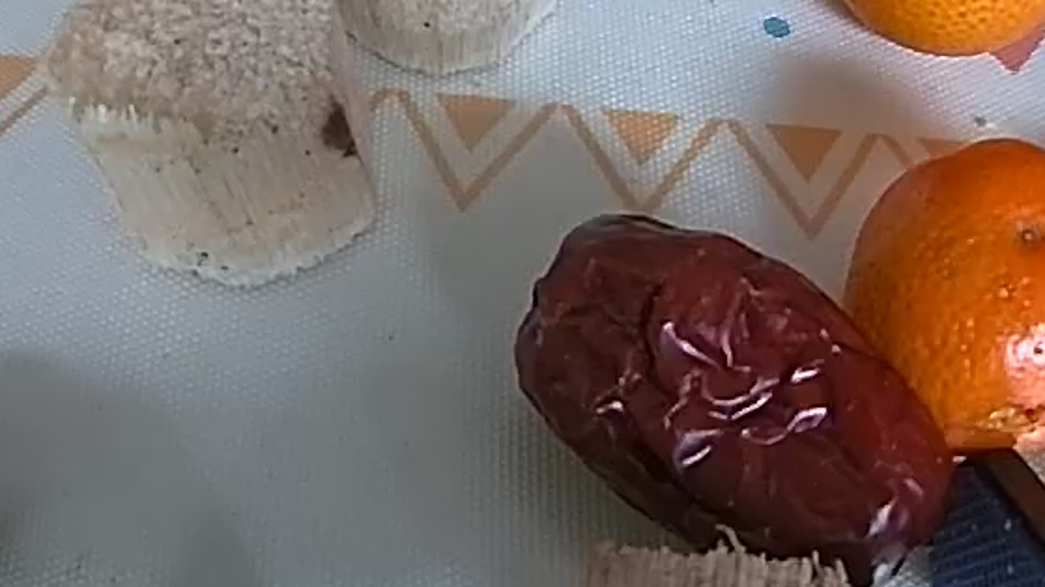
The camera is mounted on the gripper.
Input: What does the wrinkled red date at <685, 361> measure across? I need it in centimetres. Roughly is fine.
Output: 3 cm
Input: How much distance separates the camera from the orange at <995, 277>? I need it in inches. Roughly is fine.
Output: 4 in
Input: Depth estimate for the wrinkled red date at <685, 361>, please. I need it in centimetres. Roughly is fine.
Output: 10 cm
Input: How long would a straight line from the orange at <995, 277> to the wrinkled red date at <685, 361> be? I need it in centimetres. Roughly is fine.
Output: 3 cm
